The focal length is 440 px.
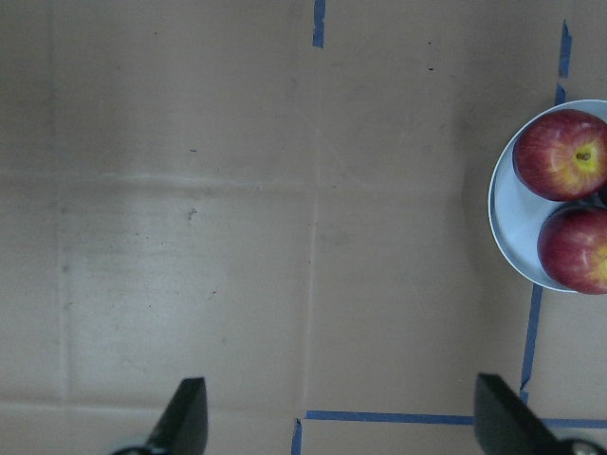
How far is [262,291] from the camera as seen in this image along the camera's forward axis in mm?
444

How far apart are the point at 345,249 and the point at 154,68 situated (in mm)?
252

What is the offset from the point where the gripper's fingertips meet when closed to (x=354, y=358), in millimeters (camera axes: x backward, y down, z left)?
(-295, 77, -39)

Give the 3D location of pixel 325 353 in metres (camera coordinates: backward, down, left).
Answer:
(-0.454, 0.128, -0.022)

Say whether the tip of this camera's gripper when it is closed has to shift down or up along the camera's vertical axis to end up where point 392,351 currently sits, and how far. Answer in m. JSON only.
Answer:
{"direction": "down", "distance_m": 0.069}

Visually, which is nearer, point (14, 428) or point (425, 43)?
point (425, 43)

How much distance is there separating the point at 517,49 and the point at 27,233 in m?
0.506

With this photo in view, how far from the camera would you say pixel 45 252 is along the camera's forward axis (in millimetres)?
435

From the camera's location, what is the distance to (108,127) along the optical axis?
1.379 ft

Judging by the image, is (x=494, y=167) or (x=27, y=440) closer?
(x=494, y=167)

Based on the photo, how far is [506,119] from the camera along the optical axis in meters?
0.424

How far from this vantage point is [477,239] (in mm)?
440

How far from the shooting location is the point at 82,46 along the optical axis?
1.346 feet

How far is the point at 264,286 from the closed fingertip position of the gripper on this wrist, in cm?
28.8

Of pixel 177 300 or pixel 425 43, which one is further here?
pixel 177 300

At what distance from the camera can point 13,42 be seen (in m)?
0.409

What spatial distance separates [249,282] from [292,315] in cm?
5.5

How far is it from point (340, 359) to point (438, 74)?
29.9cm

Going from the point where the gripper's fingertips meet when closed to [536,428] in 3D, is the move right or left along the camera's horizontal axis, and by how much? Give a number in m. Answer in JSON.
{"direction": "right", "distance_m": 0.047}

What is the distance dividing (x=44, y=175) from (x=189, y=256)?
0.159 metres

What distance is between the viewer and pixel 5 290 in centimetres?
43.8

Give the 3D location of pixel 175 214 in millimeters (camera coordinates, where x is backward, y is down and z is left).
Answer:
(-433, -14, 127)

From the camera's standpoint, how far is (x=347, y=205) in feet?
1.423

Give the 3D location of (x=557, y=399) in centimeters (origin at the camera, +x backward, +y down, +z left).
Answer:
(-46.4, 18.1, -26.7)

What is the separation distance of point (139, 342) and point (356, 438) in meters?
0.248
